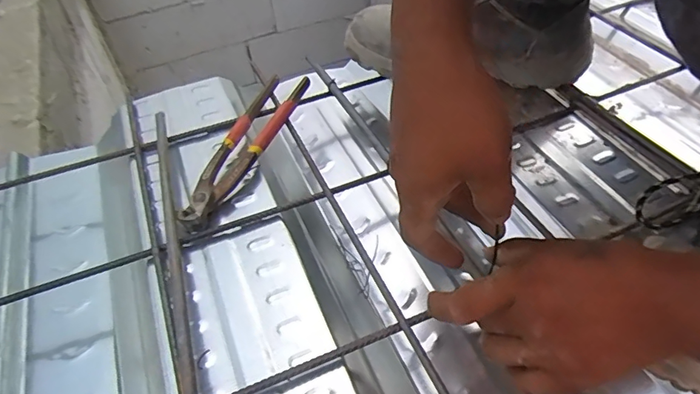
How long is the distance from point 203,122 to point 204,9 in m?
1.743

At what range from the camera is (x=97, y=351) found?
38.3 centimetres

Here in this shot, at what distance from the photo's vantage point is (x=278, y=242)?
0.407 m

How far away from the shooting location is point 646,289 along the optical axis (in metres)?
0.243

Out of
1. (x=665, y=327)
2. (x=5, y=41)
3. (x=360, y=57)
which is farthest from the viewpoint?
(x=5, y=41)

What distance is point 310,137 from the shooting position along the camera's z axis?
57.9 cm

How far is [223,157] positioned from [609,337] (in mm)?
363

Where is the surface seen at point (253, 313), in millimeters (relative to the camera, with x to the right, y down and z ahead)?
(-75, 90, 361)

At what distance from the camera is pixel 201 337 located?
1.144ft

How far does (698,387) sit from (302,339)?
252 mm

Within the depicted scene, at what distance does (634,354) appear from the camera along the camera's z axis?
0.248 m

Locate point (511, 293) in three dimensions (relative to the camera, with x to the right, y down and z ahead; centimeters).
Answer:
(9.0, 5.4, 25.9)

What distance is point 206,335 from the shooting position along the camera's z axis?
1.147 feet

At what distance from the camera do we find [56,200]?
1.638ft

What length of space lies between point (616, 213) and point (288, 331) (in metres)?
0.302

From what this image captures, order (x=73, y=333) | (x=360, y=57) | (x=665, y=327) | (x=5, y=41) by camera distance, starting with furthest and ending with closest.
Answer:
(x=5, y=41) → (x=360, y=57) → (x=73, y=333) → (x=665, y=327)

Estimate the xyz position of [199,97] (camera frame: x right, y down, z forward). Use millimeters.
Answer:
(-183, -121, 564)

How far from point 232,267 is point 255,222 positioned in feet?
0.172

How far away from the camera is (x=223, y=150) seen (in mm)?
466

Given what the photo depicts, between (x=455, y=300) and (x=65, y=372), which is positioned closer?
(x=455, y=300)

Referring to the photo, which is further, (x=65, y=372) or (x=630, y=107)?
(x=630, y=107)

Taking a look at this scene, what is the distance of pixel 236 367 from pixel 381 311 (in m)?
0.131
